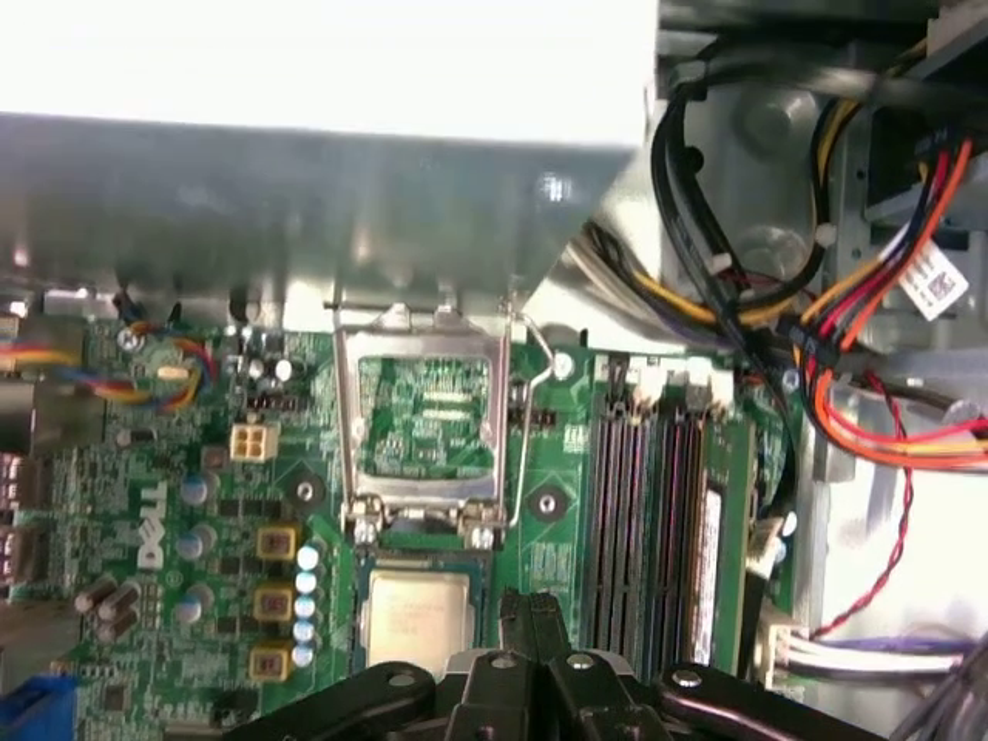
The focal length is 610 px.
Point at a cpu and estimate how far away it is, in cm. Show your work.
Pixel: (419, 616)
Endpoints: (366, 622), (473, 622)
Size in the image = 473 - 366 = 107 px
Actual size ≈ 3.2 cm
Depth = focal length · actual size / size in the image = 610 · 3.2 / 107 = 18.2 cm
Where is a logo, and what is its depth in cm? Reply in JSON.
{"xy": [148, 527], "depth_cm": 18.9}
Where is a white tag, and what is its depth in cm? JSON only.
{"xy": [937, 284], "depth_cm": 15.9}
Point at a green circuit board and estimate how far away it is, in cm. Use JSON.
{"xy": [556, 547], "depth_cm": 19.3}
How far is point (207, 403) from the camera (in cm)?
18.9
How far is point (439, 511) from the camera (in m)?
0.18
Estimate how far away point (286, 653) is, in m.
0.18
